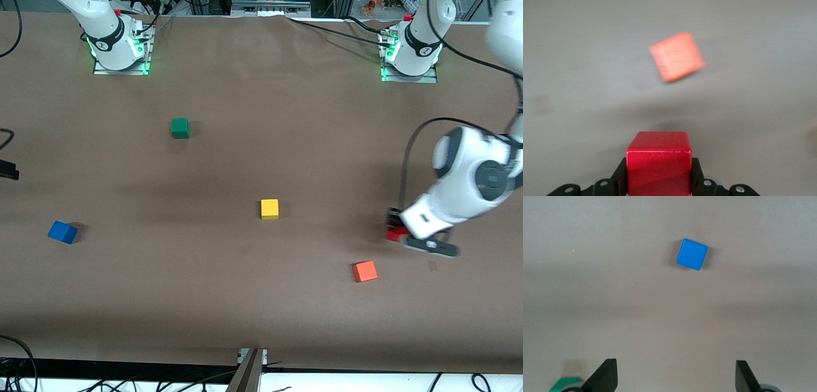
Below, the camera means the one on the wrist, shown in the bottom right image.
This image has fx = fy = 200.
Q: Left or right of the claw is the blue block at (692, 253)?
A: right
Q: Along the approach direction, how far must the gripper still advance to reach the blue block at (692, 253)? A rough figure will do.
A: 10 inches
